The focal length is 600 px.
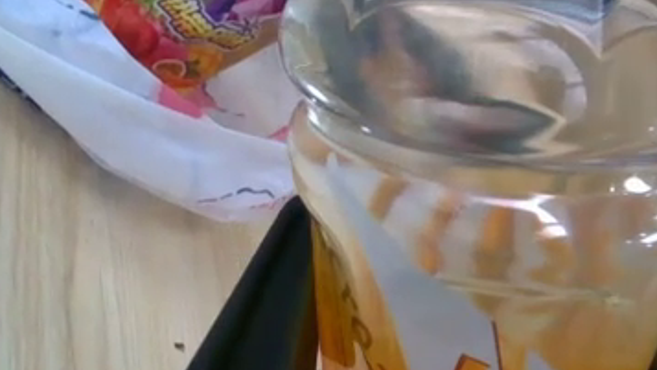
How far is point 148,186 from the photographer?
0.270 meters

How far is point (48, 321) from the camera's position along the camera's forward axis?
21.5 cm

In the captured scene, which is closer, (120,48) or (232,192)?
(120,48)

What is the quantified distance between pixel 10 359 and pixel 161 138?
0.311 ft

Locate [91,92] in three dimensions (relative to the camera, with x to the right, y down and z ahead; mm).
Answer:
(-82, -32, 230)

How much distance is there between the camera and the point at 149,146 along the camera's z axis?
25.1cm

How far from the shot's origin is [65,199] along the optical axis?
0.249 metres

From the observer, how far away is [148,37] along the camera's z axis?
0.849 ft

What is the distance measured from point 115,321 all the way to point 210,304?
6.8 cm

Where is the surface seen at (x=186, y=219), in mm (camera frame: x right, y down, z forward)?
(-70, 18, 321)

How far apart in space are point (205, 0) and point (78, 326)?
0.431ft

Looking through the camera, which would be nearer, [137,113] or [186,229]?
[137,113]

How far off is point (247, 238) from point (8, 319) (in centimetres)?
17.7

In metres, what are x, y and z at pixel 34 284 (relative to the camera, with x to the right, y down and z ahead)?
(-0.097, 0.034, 0.217)

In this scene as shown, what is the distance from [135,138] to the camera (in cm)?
24.7

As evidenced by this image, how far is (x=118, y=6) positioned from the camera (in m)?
0.261

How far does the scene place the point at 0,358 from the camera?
0.192 metres

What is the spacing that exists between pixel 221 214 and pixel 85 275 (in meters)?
0.072

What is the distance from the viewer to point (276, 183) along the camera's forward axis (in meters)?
0.287

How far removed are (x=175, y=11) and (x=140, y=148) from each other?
0.056 metres
